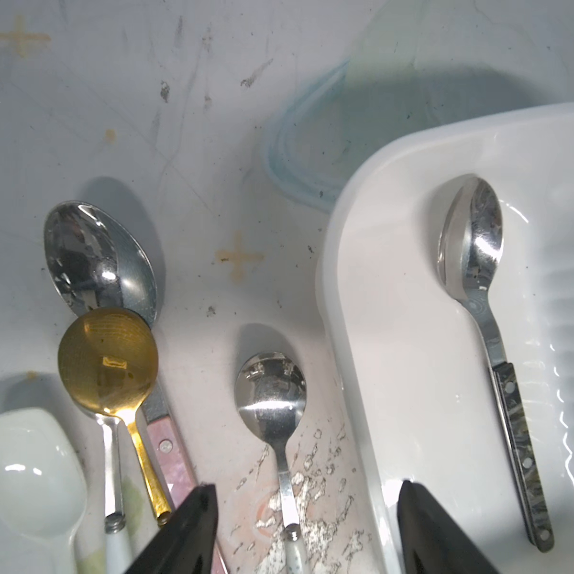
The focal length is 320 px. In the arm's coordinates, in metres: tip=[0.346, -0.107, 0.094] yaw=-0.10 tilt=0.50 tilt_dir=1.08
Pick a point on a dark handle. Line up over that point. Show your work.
Dark handle: pixel (529, 489)
Where the gripper would land: (284, 411)
Offset right in the picture ≈ 0.144 m
Offset up in the picture ≈ -0.054 m
Picture right, in the arm's axes = (cos(yaw), sin(yaw)) = (cos(-0.10), sin(-0.10)) = (0.995, -0.100)
Picture up, in the arm's axes = (-sin(yaw), cos(yaw)) = (0.100, 0.995)
Move = offset right * picture right + offset up * picture up = 0.144 * (0.995, -0.100) + (-0.054) * (0.100, 0.995) = (0.138, -0.068) m
Target = tip + move = (0.346, -0.107) + (0.138, -0.068) = (0.484, -0.175) m
Distance to move = sqrt(0.138^2 + (-0.068)^2) = 0.154 m
Lined up to begin with (within 0.02 m)? 0.154 >= 0.02, so no
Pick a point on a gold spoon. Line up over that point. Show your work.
Gold spoon: pixel (108, 351)
Where the gripper would land: (284, 411)
Offset right in the picture ≈ -0.078 m
Offset up in the picture ≈ 0.029 m
Picture right, in the arm's axes = (cos(yaw), sin(yaw)) = (cos(-0.10), sin(-0.10)) = (0.995, -0.100)
Picture up, in the arm's axes = (-sin(yaw), cos(yaw)) = (0.100, 0.995)
Move = offset right * picture right + offset up * picture up = -0.078 * (0.995, -0.100) + 0.029 * (0.100, 0.995) = (-0.075, 0.037) m
Target = tip + move = (0.346, -0.107) + (-0.075, 0.037) = (0.271, -0.070) m
Distance to move = sqrt((-0.075)^2 + 0.037^2) = 0.084 m
Lined up to begin with (within 0.02 m)? 0.084 >= 0.02, so no
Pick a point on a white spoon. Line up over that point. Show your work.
White spoon: pixel (28, 467)
Where the gripper would land: (284, 411)
Offset right in the picture ≈ -0.113 m
Offset up in the picture ≈ -0.018 m
Picture right, in the arm's axes = (cos(yaw), sin(yaw)) = (cos(-0.10), sin(-0.10)) = (0.995, -0.100)
Picture up, in the arm's axes = (-sin(yaw), cos(yaw)) = (0.100, 0.995)
Move = offset right * picture right + offset up * picture up = -0.113 * (0.995, -0.100) + (-0.018) * (0.100, 0.995) = (-0.114, -0.007) m
Target = tip + move = (0.346, -0.107) + (-0.114, -0.007) = (0.232, -0.114) m
Distance to move = sqrt((-0.114)^2 + (-0.007)^2) = 0.114 m
Lined up to begin with (within 0.02 m)? 0.114 >= 0.02, so no
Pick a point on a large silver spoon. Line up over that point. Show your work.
Large silver spoon: pixel (472, 234)
Where the gripper would land: (284, 411)
Offset right in the picture ≈ 0.091 m
Offset up in the picture ≈ 0.079 m
Picture right, in the arm's axes = (cos(yaw), sin(yaw)) = (cos(-0.10), sin(-0.10)) = (0.995, -0.100)
Picture up, in the arm's axes = (-sin(yaw), cos(yaw)) = (0.100, 0.995)
Move = offset right * picture right + offset up * picture up = 0.091 * (0.995, -0.100) + 0.079 * (0.100, 0.995) = (0.098, 0.070) m
Target = tip + move = (0.346, -0.107) + (0.098, 0.070) = (0.444, -0.037) m
Distance to move = sqrt(0.098^2 + 0.070^2) = 0.120 m
Lined up to begin with (within 0.02 m)? 0.120 >= 0.02, so no
